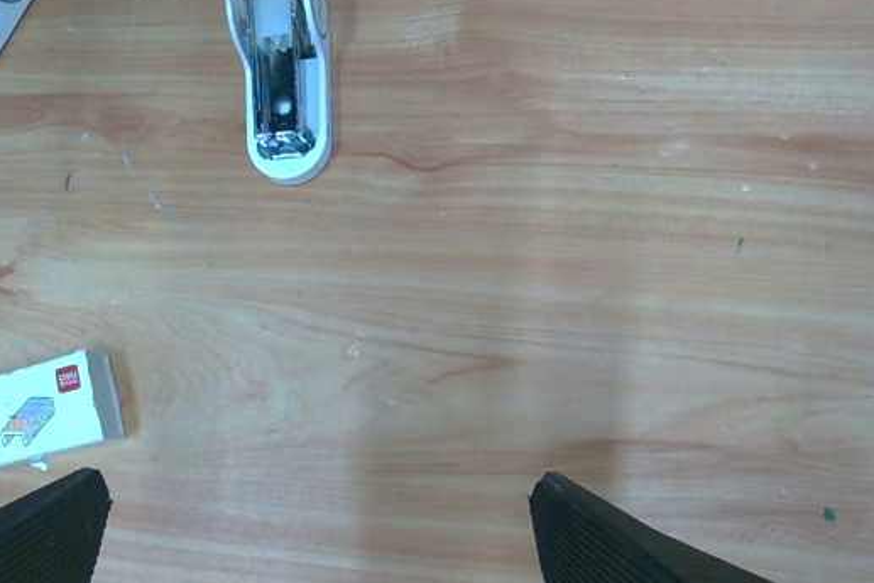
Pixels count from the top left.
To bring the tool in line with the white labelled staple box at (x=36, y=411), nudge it left.
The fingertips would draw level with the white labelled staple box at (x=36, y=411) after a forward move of 7.0 centimetres.
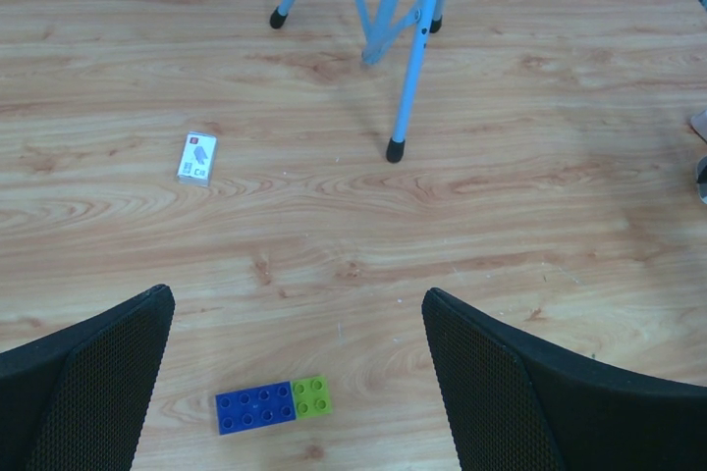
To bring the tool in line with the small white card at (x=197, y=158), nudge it left.
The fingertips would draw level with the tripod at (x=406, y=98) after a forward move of 31.5 centimetres.
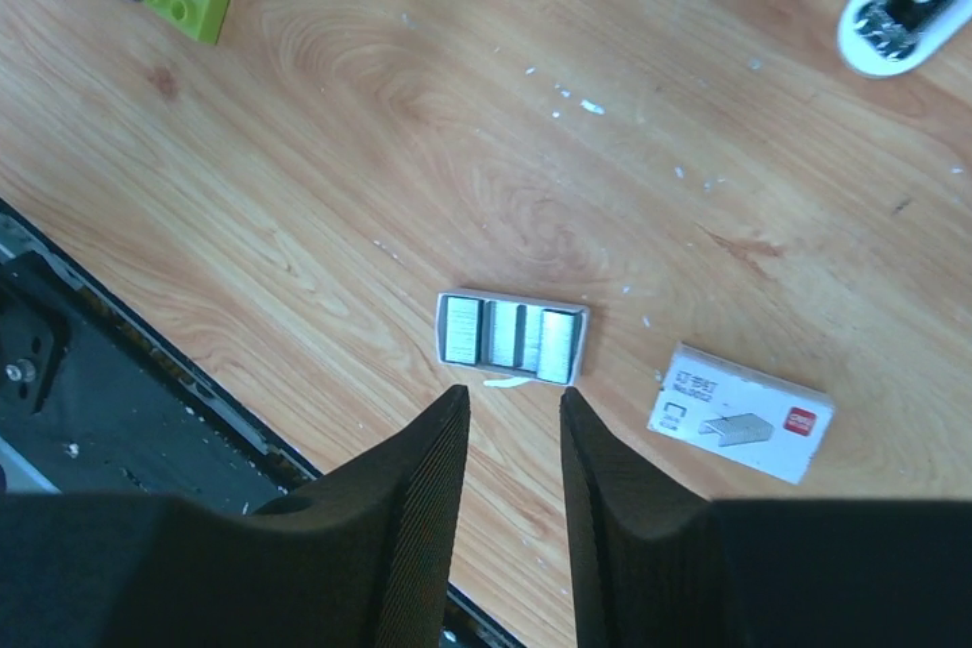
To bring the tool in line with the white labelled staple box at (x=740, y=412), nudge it right.
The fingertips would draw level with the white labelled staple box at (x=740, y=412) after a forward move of 2.2 centimetres.
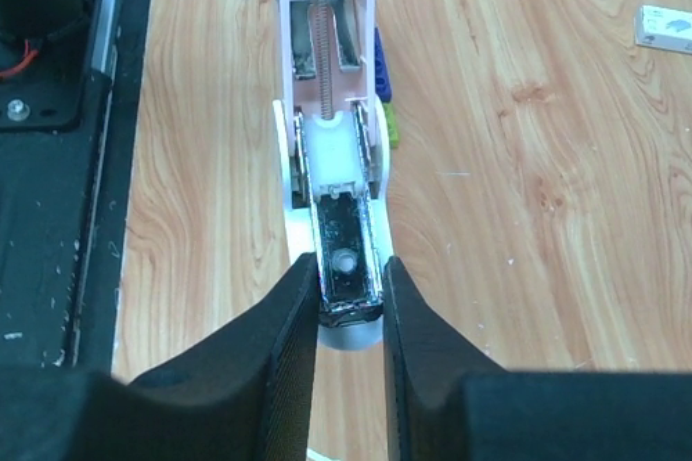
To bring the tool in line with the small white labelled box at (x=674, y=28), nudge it right.
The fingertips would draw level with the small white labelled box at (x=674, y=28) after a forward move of 32.4 centimetres.
